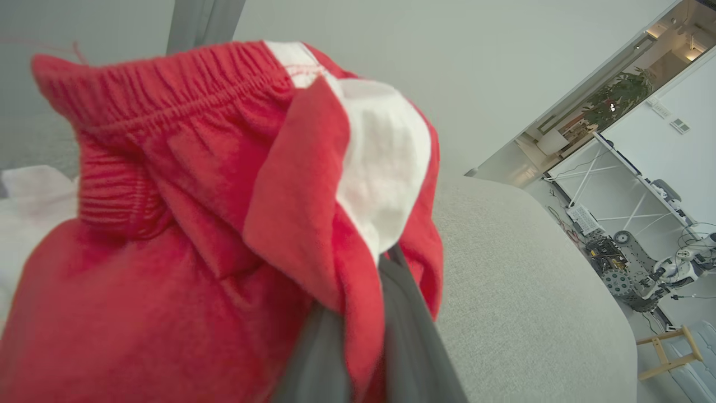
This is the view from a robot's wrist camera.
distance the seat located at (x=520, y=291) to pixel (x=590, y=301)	28 cm
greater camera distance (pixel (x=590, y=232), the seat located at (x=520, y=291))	pixel (x=590, y=232)
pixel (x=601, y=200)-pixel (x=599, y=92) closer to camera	pixel (x=601, y=200)
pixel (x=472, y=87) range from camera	71 cm
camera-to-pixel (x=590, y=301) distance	50 cm
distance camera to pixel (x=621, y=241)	219 cm
